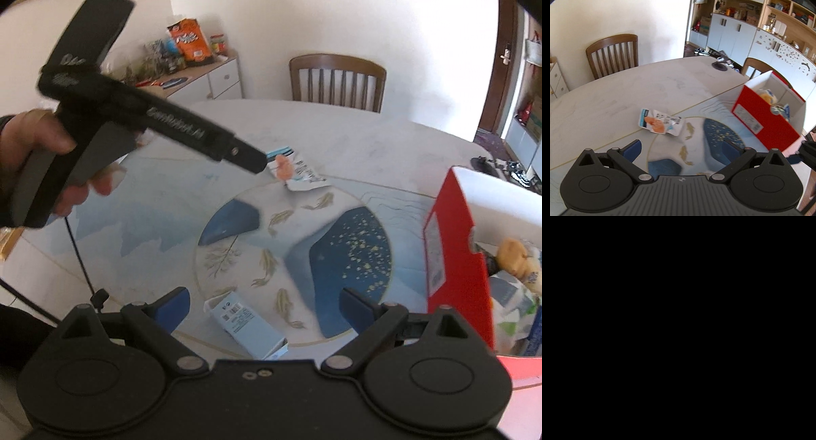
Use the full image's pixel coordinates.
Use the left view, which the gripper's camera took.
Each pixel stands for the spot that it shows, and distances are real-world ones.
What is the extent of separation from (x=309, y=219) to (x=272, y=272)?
0.302ft

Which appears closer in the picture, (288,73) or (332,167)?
(332,167)

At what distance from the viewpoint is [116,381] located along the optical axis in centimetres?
4.2

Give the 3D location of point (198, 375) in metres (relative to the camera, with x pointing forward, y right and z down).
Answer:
(0.051, -0.016, 0.034)

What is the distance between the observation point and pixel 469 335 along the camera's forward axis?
0.06 metres

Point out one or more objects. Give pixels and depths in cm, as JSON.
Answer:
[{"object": "light blue carton", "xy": [248, 325], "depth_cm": 21.3}]

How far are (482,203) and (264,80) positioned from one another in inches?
48.18

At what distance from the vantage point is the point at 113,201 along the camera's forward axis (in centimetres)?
40.8

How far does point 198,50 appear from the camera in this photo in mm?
909

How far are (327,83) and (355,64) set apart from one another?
18.0 centimetres

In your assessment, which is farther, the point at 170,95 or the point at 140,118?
the point at 170,95

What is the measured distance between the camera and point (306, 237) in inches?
12.29

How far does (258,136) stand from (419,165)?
0.32 metres

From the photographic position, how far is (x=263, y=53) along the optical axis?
3.380ft

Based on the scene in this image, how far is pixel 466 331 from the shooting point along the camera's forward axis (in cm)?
6.0

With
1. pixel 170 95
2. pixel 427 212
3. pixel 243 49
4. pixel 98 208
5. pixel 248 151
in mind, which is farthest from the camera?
pixel 243 49

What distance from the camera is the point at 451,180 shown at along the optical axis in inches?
8.45

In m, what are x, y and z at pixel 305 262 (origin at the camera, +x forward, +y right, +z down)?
(0.289, 0.046, 0.035)
